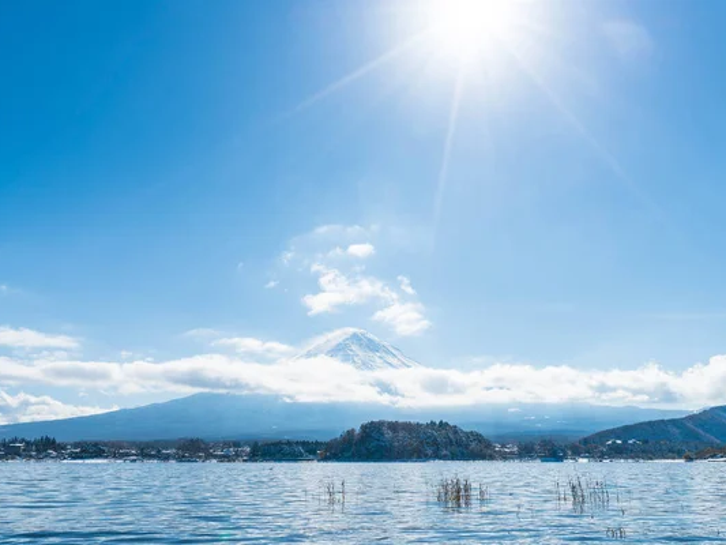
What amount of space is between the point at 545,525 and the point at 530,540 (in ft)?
30.8

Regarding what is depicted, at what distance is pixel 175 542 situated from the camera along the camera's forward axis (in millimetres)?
45196

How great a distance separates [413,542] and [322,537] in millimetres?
7097

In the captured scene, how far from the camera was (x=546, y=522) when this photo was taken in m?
55.8

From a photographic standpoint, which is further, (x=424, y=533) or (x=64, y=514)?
(x=64, y=514)

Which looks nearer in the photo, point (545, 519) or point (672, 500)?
point (545, 519)

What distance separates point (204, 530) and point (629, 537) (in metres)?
30.8

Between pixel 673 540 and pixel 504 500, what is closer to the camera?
pixel 673 540

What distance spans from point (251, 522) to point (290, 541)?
1169 cm

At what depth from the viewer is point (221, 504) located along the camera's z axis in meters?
74.4

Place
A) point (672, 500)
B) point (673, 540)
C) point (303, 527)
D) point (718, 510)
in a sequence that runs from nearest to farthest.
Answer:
point (673, 540), point (303, 527), point (718, 510), point (672, 500)

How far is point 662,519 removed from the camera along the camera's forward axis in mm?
56813

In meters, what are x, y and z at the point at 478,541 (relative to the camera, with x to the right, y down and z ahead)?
(7.76, 18.05, 44.99)

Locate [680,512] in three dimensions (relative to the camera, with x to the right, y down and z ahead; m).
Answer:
(29.35, 22.27, 62.30)

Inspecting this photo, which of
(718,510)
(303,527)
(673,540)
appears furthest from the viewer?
(718,510)

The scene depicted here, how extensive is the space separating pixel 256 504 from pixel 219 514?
464 inches

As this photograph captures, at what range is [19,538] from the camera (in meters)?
46.2

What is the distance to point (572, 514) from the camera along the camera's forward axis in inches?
2462

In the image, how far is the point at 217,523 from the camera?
55203mm

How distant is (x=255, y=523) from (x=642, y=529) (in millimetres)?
30343

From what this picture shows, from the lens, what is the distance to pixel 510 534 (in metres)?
48.2

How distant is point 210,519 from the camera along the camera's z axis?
58.3 metres

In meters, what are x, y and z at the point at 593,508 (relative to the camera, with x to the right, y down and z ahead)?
(22.97, 23.62, 67.13)
